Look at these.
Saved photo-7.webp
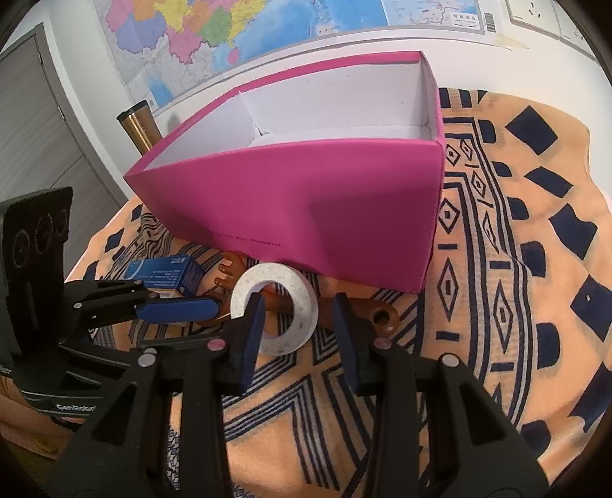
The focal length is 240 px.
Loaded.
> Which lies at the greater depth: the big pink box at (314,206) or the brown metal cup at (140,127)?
The brown metal cup
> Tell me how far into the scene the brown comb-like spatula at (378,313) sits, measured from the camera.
About 4.9 inches
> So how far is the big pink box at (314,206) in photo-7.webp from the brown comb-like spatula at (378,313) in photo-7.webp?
About 2.8 inches
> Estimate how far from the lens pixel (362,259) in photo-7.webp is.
About 5.2 inches
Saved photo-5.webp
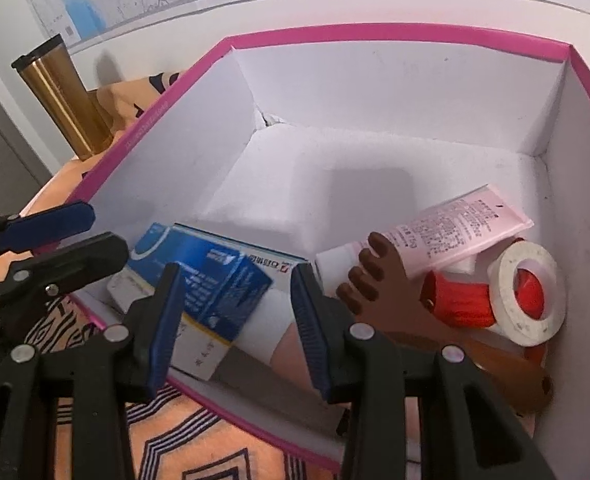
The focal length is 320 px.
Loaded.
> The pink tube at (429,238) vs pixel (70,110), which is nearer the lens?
The pink tube at (429,238)
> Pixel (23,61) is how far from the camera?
About 9.9 inches
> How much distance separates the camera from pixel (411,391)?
About 2.9 inches
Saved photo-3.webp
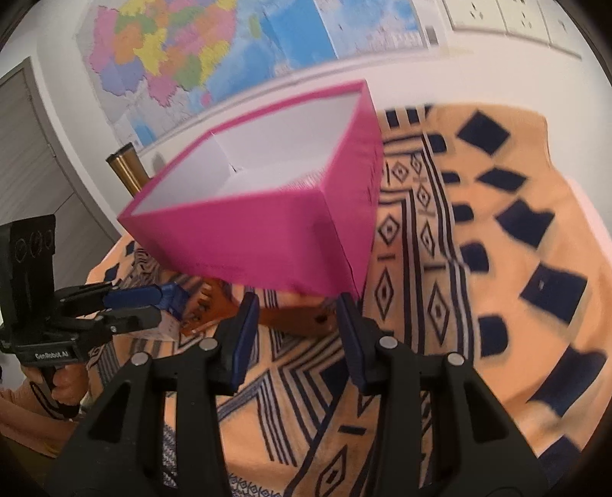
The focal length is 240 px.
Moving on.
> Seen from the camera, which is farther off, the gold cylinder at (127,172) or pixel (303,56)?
The gold cylinder at (127,172)
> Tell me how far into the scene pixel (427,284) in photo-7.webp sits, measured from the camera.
About 5.4 inches
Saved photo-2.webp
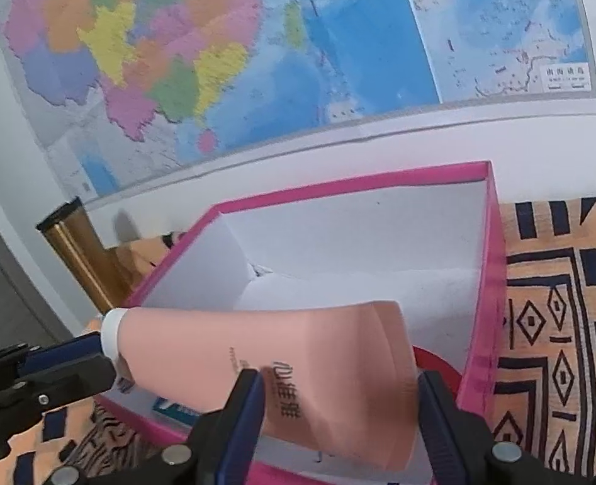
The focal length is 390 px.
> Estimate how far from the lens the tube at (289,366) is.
About 4.8 inches
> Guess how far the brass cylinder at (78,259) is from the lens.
About 21.0 inches
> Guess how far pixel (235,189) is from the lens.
About 18.7 inches
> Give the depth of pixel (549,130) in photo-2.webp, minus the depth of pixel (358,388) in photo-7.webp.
7.4 inches
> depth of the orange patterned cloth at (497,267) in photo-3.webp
About 5.2 inches
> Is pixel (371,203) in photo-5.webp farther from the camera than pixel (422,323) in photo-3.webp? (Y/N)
Y
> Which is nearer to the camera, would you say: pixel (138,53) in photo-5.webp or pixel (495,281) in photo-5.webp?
Pixel (495,281) in photo-5.webp
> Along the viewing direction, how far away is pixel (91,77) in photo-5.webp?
About 18.6 inches
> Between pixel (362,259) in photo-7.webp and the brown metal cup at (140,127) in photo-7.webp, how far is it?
About 21.7 inches
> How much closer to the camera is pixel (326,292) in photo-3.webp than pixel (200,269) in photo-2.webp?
8.7 inches
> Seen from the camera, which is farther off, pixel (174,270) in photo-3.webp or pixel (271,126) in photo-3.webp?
Pixel (271,126) in photo-3.webp
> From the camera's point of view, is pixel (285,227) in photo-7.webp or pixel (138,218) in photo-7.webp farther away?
Pixel (138,218) in photo-7.webp
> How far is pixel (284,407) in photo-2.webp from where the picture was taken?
About 4.8 inches
